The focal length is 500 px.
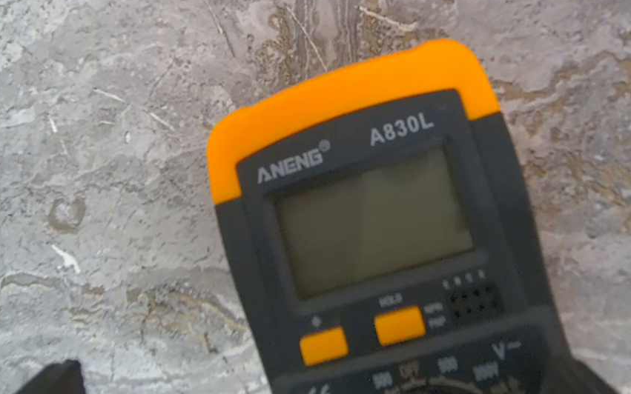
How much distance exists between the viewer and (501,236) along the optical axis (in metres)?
0.11

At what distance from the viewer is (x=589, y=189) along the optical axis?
0.13 metres

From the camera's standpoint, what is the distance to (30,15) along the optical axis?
16.9 centimetres

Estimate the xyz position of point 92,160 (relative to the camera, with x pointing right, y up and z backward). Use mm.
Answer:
(-74, 13, -167)

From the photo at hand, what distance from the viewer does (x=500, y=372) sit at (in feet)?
0.36

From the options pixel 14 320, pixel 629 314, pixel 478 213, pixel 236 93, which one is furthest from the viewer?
pixel 14 320

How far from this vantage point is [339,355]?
0.12m

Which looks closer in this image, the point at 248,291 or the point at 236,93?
the point at 248,291

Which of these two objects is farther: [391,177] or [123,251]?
[123,251]

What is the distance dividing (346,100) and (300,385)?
61 millimetres

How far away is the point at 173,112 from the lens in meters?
0.16

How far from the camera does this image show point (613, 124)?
0.420ft

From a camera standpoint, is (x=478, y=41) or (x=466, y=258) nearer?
(x=466, y=258)

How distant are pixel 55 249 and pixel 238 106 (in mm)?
78

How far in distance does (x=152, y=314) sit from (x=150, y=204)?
3.2 centimetres

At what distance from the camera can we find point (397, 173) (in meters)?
0.12

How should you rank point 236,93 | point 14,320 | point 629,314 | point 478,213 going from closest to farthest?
point 478,213 → point 629,314 → point 236,93 → point 14,320

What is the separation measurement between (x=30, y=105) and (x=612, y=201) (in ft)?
0.60

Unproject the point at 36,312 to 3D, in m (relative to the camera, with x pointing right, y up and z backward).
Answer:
(-0.093, -0.034, -0.175)

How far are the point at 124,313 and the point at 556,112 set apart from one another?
0.14m

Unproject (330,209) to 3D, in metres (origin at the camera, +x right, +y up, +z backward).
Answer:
(0.003, -0.002, -0.119)

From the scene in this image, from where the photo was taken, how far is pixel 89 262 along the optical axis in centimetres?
16.9

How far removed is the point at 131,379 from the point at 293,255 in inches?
3.19
